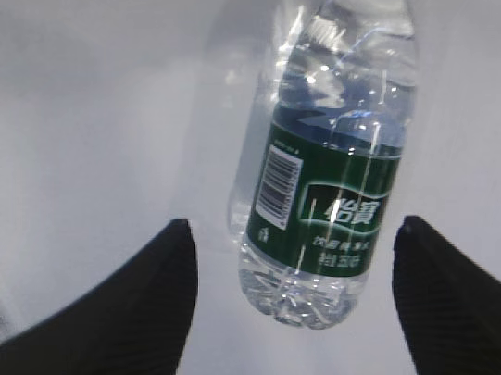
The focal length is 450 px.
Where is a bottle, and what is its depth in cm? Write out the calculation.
Location: (343, 111)
Edges: (271, 126), (398, 158)
Size in the image = sqrt((398 - 271)^2 + (158 - 126)^2) = 131 px
Real size ≈ 5.6 cm
Distance = focal length * real size / size in the image = 450 * 5.6 / 131 = 19.2 cm
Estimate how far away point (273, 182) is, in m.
0.194
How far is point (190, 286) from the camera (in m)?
0.109
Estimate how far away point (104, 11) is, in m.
0.212
